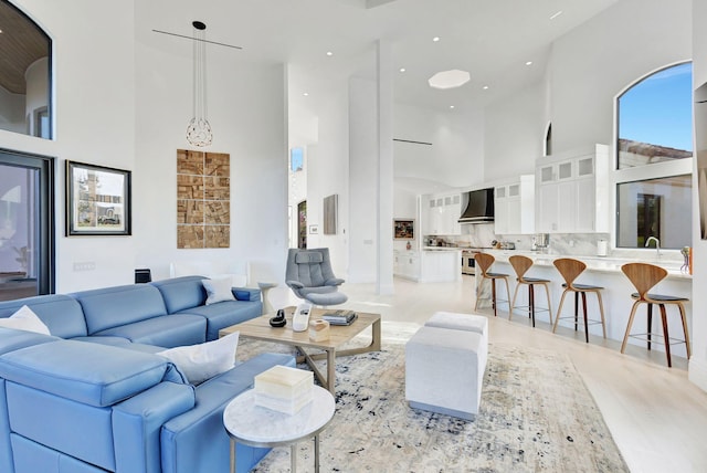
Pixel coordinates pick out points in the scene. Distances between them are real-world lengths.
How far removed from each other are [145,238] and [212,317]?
3525mm

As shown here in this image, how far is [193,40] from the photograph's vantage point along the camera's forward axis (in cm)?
614

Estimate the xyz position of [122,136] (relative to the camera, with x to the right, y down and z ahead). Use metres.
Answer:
(-2.85, -1.23, 4.20)

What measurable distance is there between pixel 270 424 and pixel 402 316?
4078 mm

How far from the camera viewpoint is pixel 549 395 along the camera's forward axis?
263 centimetres

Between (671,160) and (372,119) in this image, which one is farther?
(372,119)

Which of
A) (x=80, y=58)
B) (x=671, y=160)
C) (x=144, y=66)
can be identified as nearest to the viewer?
(x=80, y=58)

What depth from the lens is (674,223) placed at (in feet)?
15.1

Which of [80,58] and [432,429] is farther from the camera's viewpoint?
[80,58]

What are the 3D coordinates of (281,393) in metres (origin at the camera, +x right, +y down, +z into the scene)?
(-0.28, 0.62, 1.35)

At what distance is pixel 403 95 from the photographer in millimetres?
9312

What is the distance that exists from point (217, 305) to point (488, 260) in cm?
395

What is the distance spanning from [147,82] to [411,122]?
6.68m

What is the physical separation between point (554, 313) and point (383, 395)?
3.35 metres

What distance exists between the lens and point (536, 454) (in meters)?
1.92

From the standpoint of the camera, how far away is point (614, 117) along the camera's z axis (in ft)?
18.0

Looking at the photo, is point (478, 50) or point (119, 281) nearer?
point (119, 281)

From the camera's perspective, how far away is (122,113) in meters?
4.19

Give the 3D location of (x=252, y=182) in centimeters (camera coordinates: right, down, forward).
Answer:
(-203, -108, 687)

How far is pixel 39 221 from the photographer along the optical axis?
3498 millimetres

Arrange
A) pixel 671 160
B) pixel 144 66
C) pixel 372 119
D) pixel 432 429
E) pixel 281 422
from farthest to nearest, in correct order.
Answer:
1. pixel 372 119
2. pixel 144 66
3. pixel 671 160
4. pixel 432 429
5. pixel 281 422

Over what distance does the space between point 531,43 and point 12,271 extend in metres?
8.69

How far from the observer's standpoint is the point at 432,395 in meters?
2.35
